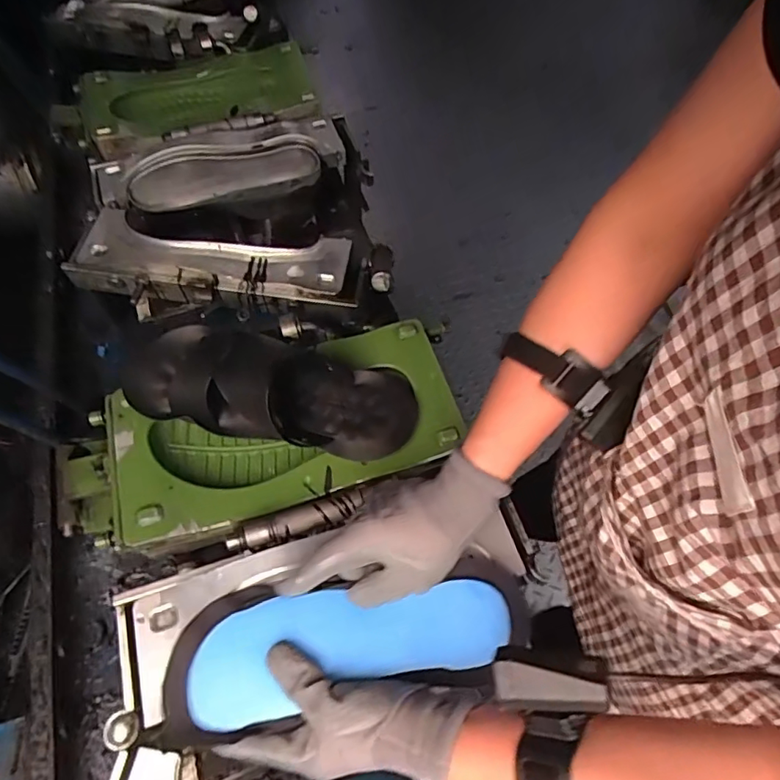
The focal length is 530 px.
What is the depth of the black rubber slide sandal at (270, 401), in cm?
54.4
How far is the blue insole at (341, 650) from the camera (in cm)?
43.0
